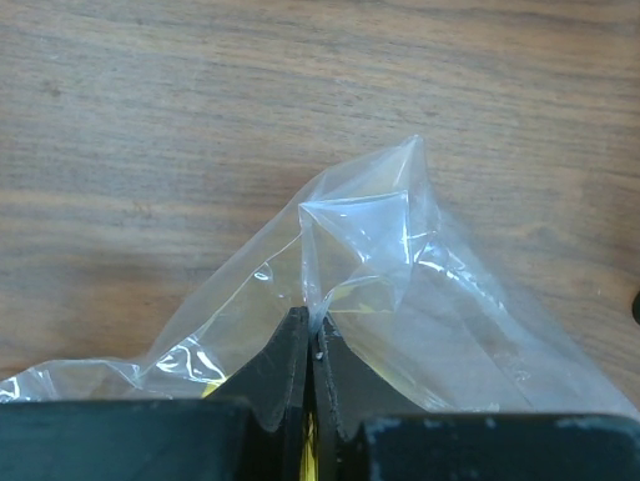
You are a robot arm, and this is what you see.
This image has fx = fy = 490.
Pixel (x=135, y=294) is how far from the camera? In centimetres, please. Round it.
Roughly 23 centimetres
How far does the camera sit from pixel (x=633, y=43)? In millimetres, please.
Roughly 217 millimetres
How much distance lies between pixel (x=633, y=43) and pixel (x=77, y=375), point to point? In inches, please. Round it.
Roughly 12 inches
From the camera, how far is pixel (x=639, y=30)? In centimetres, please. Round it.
Roughly 22 centimetres
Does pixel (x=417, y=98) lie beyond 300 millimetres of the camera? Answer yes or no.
No
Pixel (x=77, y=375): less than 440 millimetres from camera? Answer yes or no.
Yes
